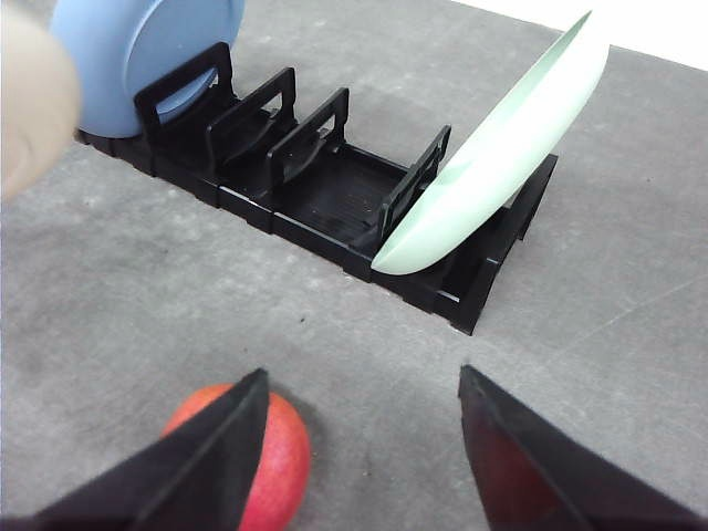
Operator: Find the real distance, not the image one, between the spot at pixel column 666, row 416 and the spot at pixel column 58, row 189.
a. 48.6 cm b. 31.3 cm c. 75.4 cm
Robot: a
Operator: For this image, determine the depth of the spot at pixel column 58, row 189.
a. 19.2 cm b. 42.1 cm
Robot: b
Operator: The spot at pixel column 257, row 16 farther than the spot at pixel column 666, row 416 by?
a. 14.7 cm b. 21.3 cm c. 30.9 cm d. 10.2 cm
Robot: c
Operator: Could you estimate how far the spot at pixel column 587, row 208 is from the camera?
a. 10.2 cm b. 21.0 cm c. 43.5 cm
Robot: c
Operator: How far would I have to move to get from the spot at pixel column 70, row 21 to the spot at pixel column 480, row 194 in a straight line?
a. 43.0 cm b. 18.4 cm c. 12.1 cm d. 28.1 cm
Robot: d
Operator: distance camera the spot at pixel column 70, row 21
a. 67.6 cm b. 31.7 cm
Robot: b
